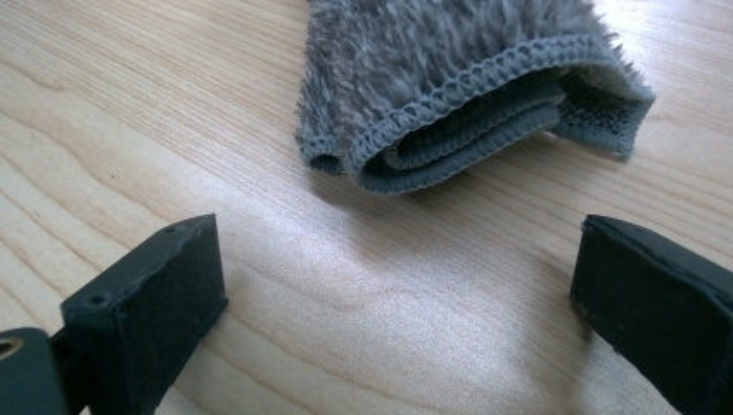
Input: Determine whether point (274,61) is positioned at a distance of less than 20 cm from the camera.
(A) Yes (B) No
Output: A
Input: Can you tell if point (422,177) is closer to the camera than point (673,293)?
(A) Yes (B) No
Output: B
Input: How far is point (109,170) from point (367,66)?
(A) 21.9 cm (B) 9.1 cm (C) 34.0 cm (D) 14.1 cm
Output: B
